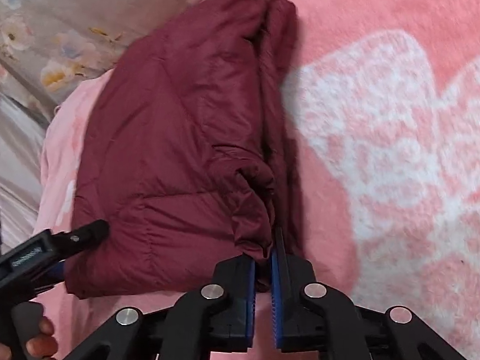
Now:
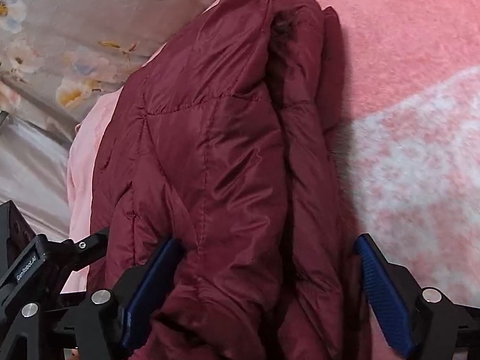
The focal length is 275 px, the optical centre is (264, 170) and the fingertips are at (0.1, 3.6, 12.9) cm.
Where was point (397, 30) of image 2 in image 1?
[334, 17]
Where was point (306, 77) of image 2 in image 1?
[271, 40]
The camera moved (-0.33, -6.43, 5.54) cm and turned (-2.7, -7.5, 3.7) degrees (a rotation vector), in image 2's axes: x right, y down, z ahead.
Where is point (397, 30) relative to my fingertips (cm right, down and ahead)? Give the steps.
In image 1: (334, 17)
Lens distortion: too large to triangulate
Depth ≈ 14.6 cm
Right of the camera ≈ 8.5 cm
Down from the camera ≈ -9.0 cm
Offset = (right, down, depth) - fingertips = (8.5, -9.0, 14.6) - (0.1, 3.6, 12.9) = (8.4, -12.6, 1.7) cm
Would the fingertips close on that exact spot? no
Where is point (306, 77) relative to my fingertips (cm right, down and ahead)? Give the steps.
In image 1: (271, 40)
Lens distortion: too large to triangulate
Depth ≈ 13.3 cm
Right of the camera ≈ 2.1 cm
Down from the camera ≈ -4.7 cm
Offset = (right, down, depth) - fingertips = (2.1, -4.7, 13.3) - (0.1, 3.6, 12.9) = (2.0, -8.3, 0.4) cm
Would the fingertips close on that exact spot? no
